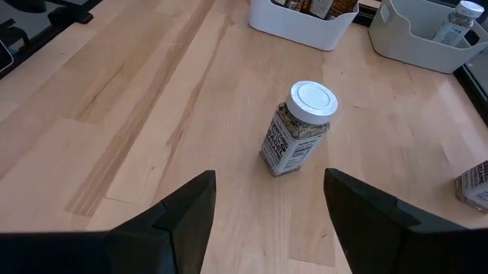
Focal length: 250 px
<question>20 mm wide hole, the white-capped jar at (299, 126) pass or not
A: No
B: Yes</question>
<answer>A: No</answer>
